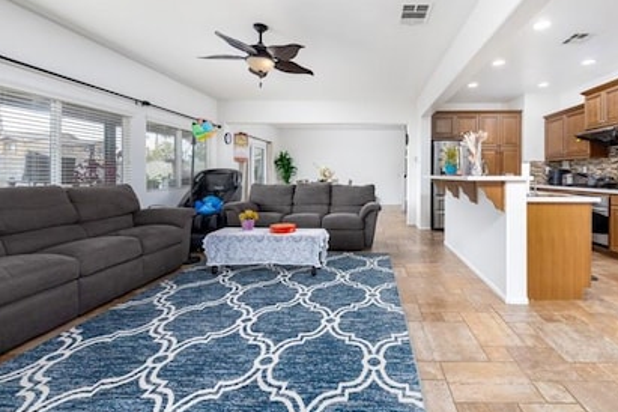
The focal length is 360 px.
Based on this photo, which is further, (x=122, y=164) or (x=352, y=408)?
(x=122, y=164)

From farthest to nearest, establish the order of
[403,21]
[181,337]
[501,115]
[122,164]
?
[501,115], [122,164], [403,21], [181,337]

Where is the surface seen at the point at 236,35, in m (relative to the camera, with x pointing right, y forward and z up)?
(-0.73, 3.84, 1.83)

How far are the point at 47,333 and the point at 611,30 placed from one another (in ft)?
17.8

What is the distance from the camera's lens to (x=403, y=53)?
4.10m

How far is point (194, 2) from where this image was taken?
10.5 feet

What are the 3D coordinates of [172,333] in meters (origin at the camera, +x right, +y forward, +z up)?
(-0.86, 2.62, -0.82)

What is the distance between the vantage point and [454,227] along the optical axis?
473 centimetres

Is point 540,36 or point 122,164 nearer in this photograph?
point 540,36

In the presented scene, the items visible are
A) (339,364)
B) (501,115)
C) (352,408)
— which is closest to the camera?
(352,408)

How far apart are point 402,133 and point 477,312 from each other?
8172 mm

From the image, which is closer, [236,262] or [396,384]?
[396,384]

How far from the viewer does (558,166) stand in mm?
5751

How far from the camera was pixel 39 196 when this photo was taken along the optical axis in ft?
11.3

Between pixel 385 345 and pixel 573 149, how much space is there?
4835 millimetres

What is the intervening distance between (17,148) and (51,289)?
5.59 feet

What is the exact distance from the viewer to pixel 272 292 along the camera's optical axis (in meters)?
3.38

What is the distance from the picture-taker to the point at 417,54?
412 centimetres

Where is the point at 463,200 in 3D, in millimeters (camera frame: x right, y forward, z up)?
(1946, 4231, 73)

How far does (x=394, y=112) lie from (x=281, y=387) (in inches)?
233

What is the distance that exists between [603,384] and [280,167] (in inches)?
380

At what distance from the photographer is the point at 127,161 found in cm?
504

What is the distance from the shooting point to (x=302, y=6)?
10.2ft
